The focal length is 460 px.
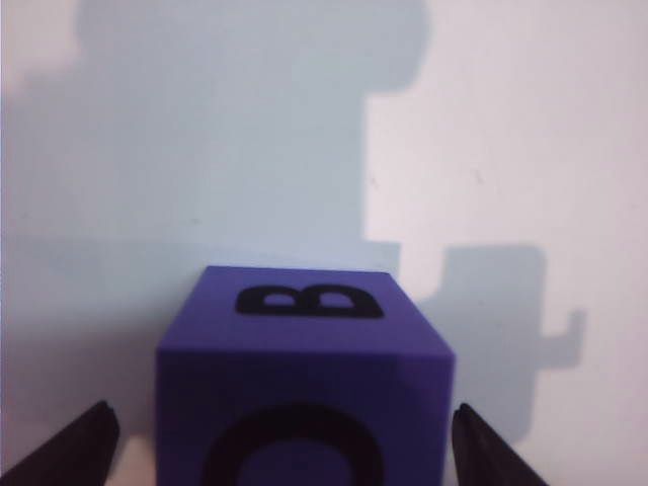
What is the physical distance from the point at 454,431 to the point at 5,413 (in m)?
0.121

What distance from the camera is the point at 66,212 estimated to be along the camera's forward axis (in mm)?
119

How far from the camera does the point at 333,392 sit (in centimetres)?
8.0

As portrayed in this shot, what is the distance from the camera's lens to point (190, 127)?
0.118 metres

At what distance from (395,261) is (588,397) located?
0.263ft

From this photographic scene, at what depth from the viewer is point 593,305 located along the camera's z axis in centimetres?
14.2

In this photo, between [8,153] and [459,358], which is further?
[459,358]

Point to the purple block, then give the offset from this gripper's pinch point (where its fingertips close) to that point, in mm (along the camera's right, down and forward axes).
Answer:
(305, 376), offset (5, -14, -17)

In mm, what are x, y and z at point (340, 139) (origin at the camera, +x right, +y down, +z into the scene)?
(3, -27, 123)

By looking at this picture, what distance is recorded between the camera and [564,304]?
141mm

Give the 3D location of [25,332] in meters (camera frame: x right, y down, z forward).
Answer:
(-0.082, 0.024, 0.124)

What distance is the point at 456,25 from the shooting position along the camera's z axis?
121mm

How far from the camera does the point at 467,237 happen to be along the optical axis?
0.436 ft

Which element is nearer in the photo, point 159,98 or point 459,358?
point 159,98

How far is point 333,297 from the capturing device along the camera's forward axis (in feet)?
0.352

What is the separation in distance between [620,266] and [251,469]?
122 millimetres

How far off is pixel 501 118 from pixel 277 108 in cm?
6.1
